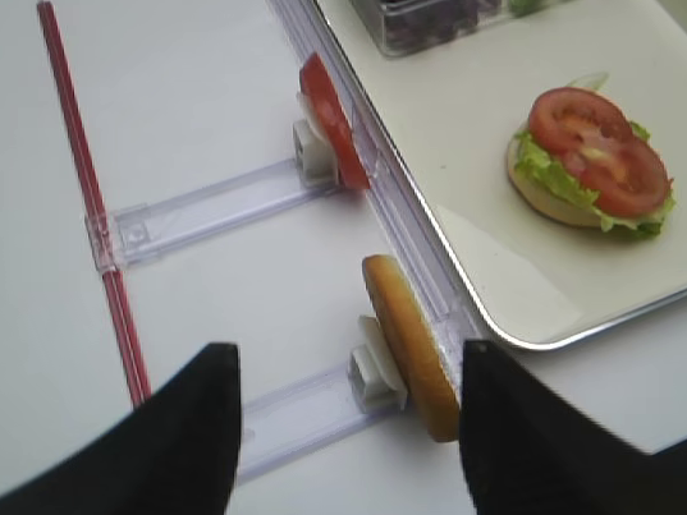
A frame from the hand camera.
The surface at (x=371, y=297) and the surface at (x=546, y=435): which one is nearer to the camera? That would be the surface at (x=546, y=435).
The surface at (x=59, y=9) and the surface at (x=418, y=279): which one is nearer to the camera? That would be the surface at (x=418, y=279).
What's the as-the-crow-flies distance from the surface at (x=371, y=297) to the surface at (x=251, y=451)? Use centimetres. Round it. I get 10 cm.
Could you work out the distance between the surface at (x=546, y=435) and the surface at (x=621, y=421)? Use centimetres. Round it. Best guess: 28 cm.
